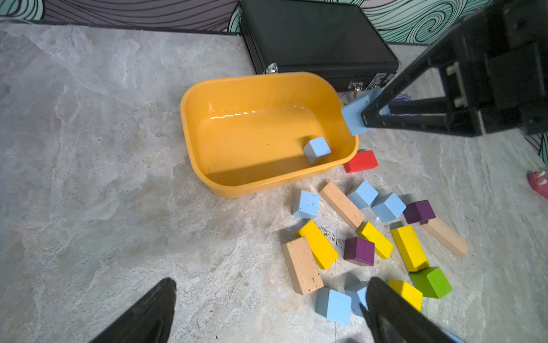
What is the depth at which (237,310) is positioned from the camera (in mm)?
233

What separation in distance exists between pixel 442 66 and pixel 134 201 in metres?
0.335

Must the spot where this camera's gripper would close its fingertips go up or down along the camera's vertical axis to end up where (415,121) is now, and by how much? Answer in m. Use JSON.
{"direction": "up", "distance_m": 0.090}

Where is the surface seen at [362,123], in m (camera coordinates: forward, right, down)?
(0.185, 0.089, -0.045)

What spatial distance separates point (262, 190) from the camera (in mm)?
285

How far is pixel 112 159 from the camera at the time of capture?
27.2 cm

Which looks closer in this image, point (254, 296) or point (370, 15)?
point (254, 296)

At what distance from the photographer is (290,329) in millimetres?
237

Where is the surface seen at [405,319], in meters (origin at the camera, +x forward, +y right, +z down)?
(0.068, 0.048, 0.048)

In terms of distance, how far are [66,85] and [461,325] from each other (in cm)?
69.0

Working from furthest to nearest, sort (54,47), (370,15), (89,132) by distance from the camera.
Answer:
1. (370,15)
2. (54,47)
3. (89,132)

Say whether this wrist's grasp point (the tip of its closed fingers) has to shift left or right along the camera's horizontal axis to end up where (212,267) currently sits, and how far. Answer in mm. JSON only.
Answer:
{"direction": "left", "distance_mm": 74}

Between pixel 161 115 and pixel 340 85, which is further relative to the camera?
pixel 340 85

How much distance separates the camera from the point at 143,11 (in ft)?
1.267

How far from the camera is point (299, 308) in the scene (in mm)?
247

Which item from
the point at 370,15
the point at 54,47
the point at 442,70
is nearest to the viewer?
the point at 442,70

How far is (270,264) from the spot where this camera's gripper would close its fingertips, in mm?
177

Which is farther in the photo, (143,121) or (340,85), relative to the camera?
(340,85)

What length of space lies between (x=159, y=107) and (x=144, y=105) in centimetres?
2.3

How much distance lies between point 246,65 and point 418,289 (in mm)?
469

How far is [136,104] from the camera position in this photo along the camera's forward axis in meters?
0.312

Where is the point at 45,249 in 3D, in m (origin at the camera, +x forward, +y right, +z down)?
(0.218, -0.257, 0.080)

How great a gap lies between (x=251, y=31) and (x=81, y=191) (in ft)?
1.167

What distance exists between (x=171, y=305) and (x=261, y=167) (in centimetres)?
23.2

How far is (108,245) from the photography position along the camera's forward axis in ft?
0.761

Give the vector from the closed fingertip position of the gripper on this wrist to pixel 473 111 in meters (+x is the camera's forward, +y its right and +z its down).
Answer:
(0.022, 0.124, -0.086)

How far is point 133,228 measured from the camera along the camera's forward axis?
0.801 feet
